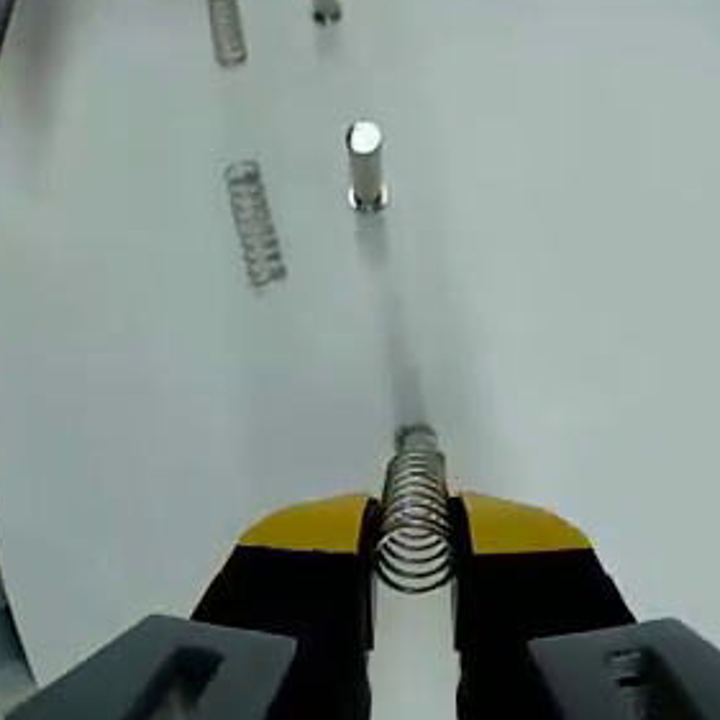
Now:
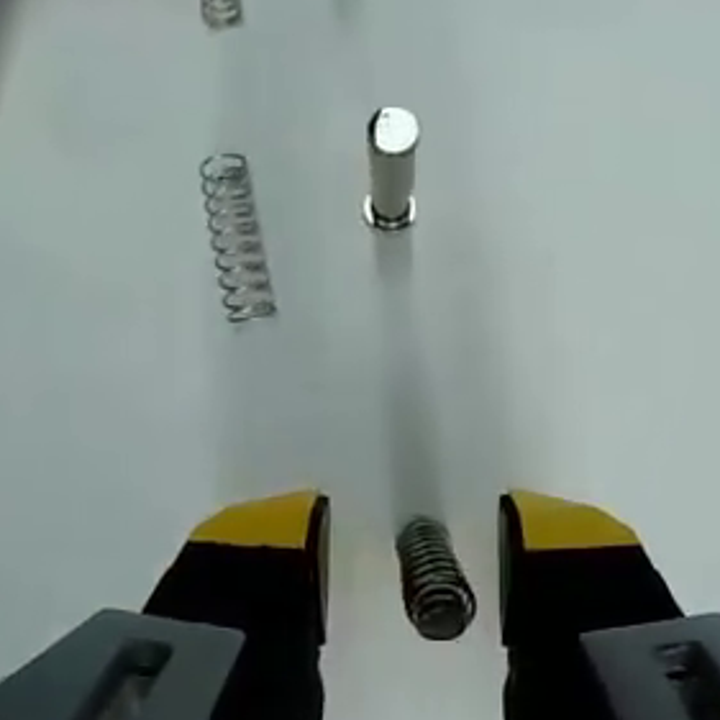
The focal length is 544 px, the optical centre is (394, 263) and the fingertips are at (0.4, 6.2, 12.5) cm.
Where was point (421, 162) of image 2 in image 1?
[389, 160]
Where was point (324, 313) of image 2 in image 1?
[322, 277]
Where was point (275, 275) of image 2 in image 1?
[284, 250]
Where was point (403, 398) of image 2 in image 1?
[389, 357]
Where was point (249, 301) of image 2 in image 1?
[266, 269]
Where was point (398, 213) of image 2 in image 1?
[373, 198]
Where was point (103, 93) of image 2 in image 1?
[138, 119]
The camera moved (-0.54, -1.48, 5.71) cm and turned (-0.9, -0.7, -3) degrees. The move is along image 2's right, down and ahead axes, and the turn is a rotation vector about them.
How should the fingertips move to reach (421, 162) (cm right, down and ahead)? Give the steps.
Match in image 1: (389, 160)
Lens distortion: small
With the camera's turn undone = (389, 160) rotated by (0.9, 0.7, 3) degrees = (401, 151)
Shift in x = 401 - 421 = -20 px
Pixels from centre = 401 - 394 = 7 px
Depth = (focal length * move right - pixels from centre * move ahead) / shift = (544 * (-0.54) - 7 * 5.71) / (-20) = (-293.76 - 39.97) / (-20) = -333.73 / (-20) = 16.7 cm
Right of the camera = (x - centre x) * depth / focal length = (421 - 394) * 16.7 / 544 = 0.8 cm
Down from the camera = (y - centre y) * depth / focal length = (162 - 263) * 16.7 / 544 = -3.1 cm
From the fingertips = (right, down, depth) - fingertips = (0.8, -3.1, 16.7) - (0.4, 6.2, 12.5) = (0.4, -9.3, 4.2) cm
Between the fingers? no
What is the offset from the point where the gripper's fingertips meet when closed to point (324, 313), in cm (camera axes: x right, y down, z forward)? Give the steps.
Match in image 1: (322, 277)
Lens distortion: small
With the camera's turn undone = (322, 277) rotated by (0.9, 0.7, 3) degrees = (328, 265)
Shift in y = 265 - 313 = -48 px
Pixels from centre = 265 - 263 = 2 px
Depth = (focal length * move down - pixels from centre * move ahead) / shift = (544 * (-1.48) - 2 * 5.71) / (-48) = (-805.12 - 11.42) / (-48) = -816.54 / (-48) = 17.0 cm
Right of the camera = (x - centre x) * depth / focal length = (324 - 394) * 17.0 / 544 = -2.2 cm
Down from the camera = (y - centre y) * depth / focal length = (313 - 263) * 17.0 / 544 = 1.6 cm
From the fingertips = (right, down, depth) - fingertips = (-2.2, 1.6, 17.0) - (0.4, 6.2, 12.5) = (-2.6, -4.6, 4.5) cm
Between the fingers? no
